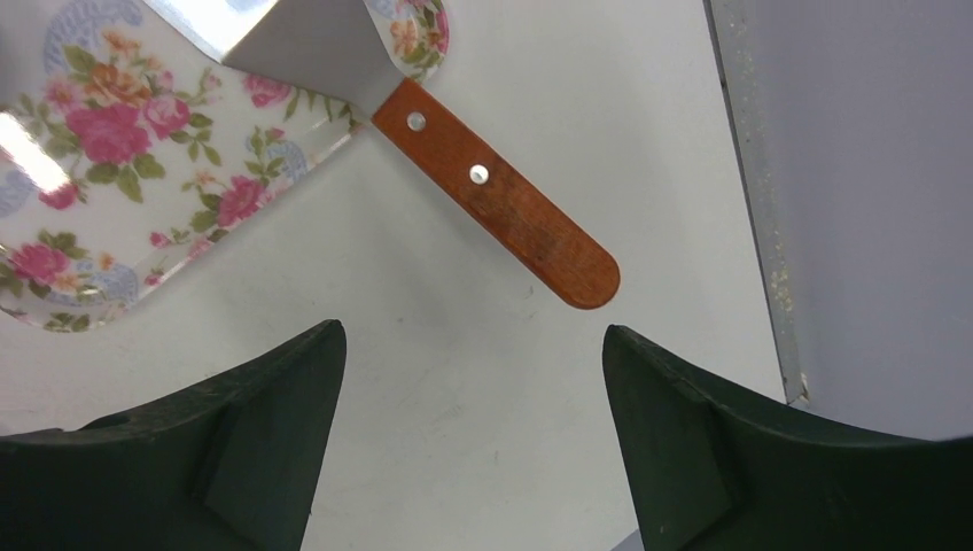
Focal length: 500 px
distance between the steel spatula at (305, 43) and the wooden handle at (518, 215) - 10.8 cm
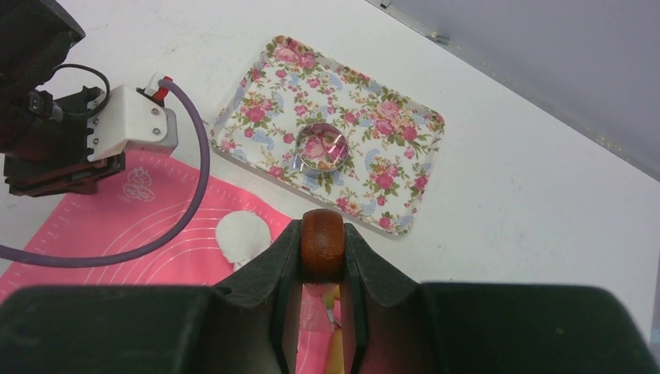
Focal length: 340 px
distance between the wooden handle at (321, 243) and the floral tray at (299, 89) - 42.1 cm
